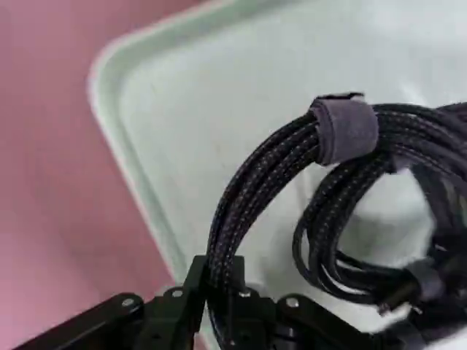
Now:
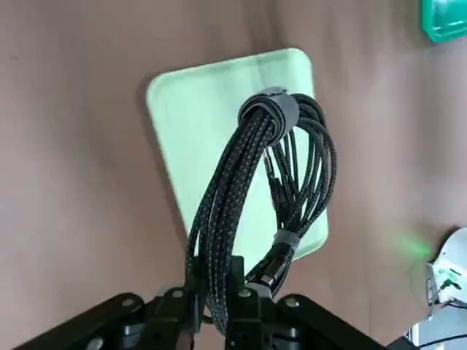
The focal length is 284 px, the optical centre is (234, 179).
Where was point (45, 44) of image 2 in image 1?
out of view
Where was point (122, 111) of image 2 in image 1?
[70, 137]
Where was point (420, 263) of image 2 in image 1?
out of view
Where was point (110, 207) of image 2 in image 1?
[78, 304]
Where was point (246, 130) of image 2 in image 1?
moved
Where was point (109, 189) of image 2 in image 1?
[70, 276]
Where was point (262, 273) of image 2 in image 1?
moved
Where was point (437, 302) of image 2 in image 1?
out of view
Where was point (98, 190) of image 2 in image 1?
[54, 277]
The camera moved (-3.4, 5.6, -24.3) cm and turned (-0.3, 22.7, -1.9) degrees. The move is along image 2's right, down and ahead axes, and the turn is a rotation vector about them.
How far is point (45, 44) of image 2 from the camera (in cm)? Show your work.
Match in image 1: out of view, so can't triangulate
Depth by eye ≈ 33.4 cm
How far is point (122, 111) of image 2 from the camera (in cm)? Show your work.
Match in image 1: (70, 137)
Lens distortion: small
With the camera's turn undone = (70, 137) rotated by (0.3, -22.7, 1.9) degrees = (-137, 107)
Parallax in x = -137 - 122 = -259 px
Pixels from centre = -137 - 234 = -371 px
Depth = (focal length × move right - pixels from centre × move ahead) / parallax = (284 × (-3.4) - (-371) × (-24.3)) / (-259) = (-965.6 - 9015.3) / (-259) = -9980.9 / (-259) = 38.5 cm
